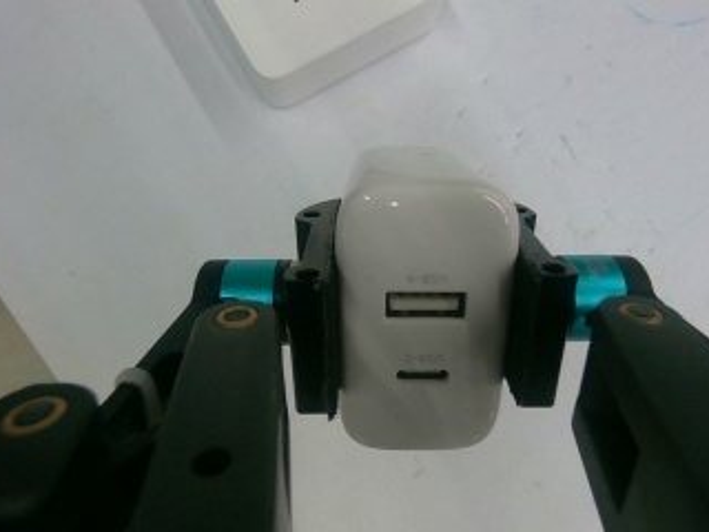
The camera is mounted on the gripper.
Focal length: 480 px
> From where this photo was taken, how far away is point x=209, y=165?
Looks like 8.1 in.
> Distance from camera to point x=415, y=402: does it exceed 5.3 in? Reply YES or NO.
NO
> From where this photo was taken, how far away is point x=530, y=58?
8.4 in or so.
> Which is closer to the camera if you compare point x=621, y=138 and point x=12, y=371?
The nearer one is point x=621, y=138.
> Taking depth into account, what's the distance between point x=12, y=371 and point x=209, y=165?
Roughly 7.7 in in a straight line.
> What depth would a depth sensor at the camera report for point x=583, y=116?
I'd say 8.4 in.
> In this picture, how far from the camera is point x=448, y=382?
3.9 in or so.
> What is the distance between point x=583, y=116 and point x=621, y=138, measured point to point?
Just about 0.8 in.
